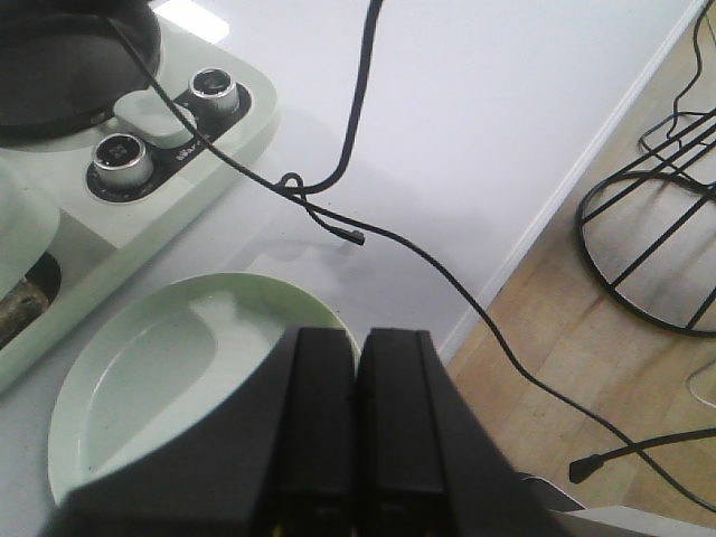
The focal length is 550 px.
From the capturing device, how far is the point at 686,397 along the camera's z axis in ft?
3.999

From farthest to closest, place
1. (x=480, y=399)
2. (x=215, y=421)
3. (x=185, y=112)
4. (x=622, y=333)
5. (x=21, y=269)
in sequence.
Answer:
(x=622, y=333)
(x=480, y=399)
(x=185, y=112)
(x=21, y=269)
(x=215, y=421)

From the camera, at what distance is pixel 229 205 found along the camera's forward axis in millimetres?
433

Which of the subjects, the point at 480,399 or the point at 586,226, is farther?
the point at 586,226

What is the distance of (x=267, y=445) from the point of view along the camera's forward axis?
7.4 centimetres

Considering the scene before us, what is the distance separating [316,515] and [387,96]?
470 mm

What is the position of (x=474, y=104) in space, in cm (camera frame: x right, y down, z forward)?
(10.8, -12.9, 51.1)

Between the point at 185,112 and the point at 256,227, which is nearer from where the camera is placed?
the point at 185,112

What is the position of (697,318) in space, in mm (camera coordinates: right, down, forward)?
(775, 171, 1267)

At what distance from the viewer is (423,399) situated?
9.0cm

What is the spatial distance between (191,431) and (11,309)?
27.1 centimetres

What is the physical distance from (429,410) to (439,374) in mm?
11

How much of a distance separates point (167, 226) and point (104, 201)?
41 mm

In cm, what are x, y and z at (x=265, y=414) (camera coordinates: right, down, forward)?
(-1.4, 2.5, 8.1)

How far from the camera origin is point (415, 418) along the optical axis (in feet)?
0.279

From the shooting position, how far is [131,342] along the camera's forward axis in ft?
1.174

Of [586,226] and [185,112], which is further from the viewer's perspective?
[586,226]

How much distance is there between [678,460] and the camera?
1144mm

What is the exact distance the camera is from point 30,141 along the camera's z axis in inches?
14.79

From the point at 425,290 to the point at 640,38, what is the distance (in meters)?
0.394

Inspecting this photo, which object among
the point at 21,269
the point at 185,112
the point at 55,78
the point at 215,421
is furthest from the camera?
the point at 55,78

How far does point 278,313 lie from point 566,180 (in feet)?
0.884

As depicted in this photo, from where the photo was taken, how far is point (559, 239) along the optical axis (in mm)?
1434
